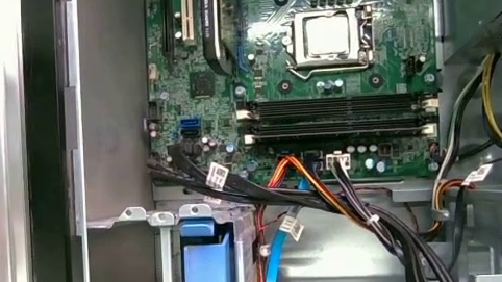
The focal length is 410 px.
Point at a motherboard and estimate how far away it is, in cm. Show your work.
Location: (291, 42)
Opposite edges: (148, 58), (435, 58)
Apparent size = 435 - 148 = 287 px
Actual size ≈ 24.3 cm
Depth = focal length * actual size / apparent size = 410 * 24.3 / 287 = 34.7 cm
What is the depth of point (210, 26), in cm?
28.4
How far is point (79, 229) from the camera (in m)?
0.21
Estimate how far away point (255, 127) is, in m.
0.34
